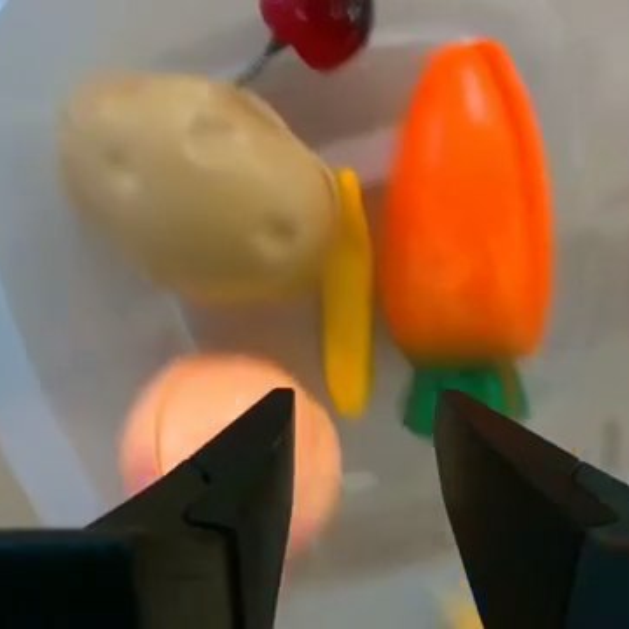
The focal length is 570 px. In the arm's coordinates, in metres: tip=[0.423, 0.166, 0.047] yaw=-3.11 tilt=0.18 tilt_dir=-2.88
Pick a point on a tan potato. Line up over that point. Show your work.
Tan potato: at (193, 175)
Spot straight below the gripper: (334, 343)
Error right in the picture ≈ -0.032 m
Error up in the picture ≈ 0.045 m
Picture right, in the arm's axes = (cos(yaw), sin(yaw)) = (cos(-3.11), sin(-3.11)) = (-1.000, -0.032)
Picture up, in the arm's axes = (-sin(yaw), cos(yaw)) = (0.032, -1.000)
Move = error right × picture right + error up × picture up = -0.032 × (-1.000, -0.032) + 0.045 × (0.032, -1.000) = (0.033, -0.044) m
New position = tip + move = (0.423, 0.166) + (0.033, -0.044) = (0.456, 0.122) m
Length of the move = √(0.033² + (-0.044)²) = 0.055 m
Already lined up (within 0.02 m)? 0.055 ≥ 0.02, so no
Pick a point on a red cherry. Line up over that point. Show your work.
Red cherry: at (322, 27)
Spot straight below the gripper: (334, 343)
Error right in the picture ≈ -0.005 m
Error up in the picture ≈ 0.073 m
Picture right, in the arm's axes = (cos(yaw), sin(yaw)) = (cos(-3.11), sin(-3.11)) = (-1.000, -0.032)
Picture up, in the arm's axes = (-sin(yaw), cos(yaw)) = (0.032, -1.000)
Move = error right × picture right + error up × picture up = -0.005 × (-1.000, -0.032) + 0.073 × (0.032, -1.000) = (0.007, -0.073) m
New position = tip + move = (0.423, 0.166) + (0.007, -0.073) = (0.430, 0.093) m
Length of the move = √(0.007² + (-0.073)²) = 0.073 m
Already lined up (within 0.02 m)? 0.073 ≥ 0.02, so no
